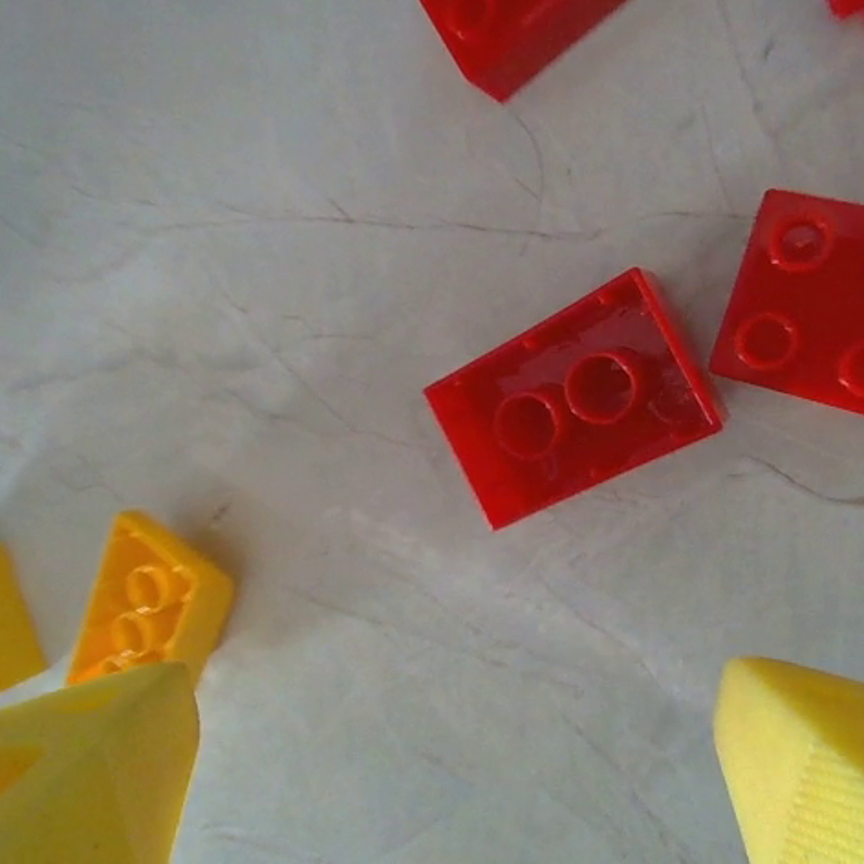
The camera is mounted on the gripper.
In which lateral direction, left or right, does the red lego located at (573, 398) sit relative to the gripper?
right
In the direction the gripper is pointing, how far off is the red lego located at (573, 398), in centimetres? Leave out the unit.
5.3
